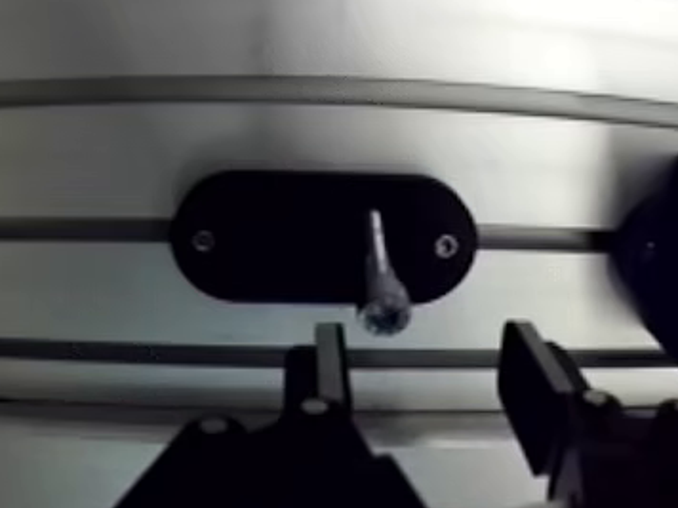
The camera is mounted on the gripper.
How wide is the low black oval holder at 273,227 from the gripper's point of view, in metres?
0.043m wide.
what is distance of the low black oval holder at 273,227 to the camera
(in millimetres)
The camera is 238mm from the low black oval holder at 273,227.
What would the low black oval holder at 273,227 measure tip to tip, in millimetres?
About 104mm.
